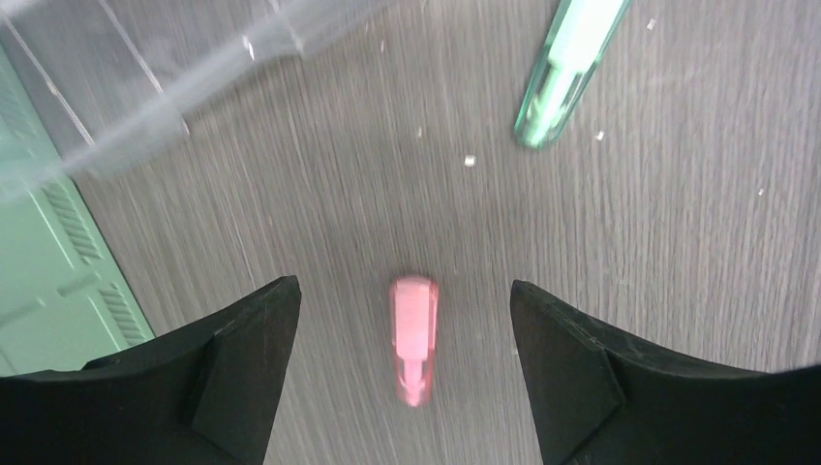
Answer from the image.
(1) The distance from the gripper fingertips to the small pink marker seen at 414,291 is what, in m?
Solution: 0.082 m
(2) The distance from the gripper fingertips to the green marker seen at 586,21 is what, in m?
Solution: 0.133 m
